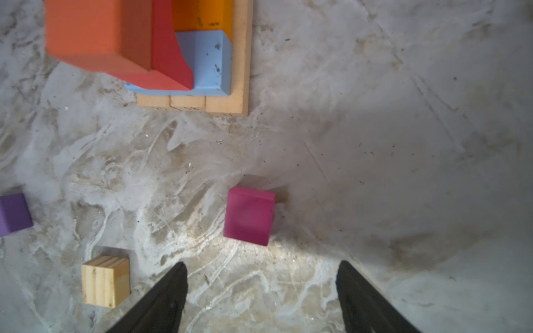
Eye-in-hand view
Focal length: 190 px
gap fingertips the orange-red block seen at (95, 31): 10.9 centimeters.
the small tan block seen at (105, 281) distance from fingertips: 13.1 centimeters.
estimated depth of the magenta cube: 11.7 centimeters.
TCP correction for the magenta cube: 0.7 centimeters to the left, 0.9 centimeters up.
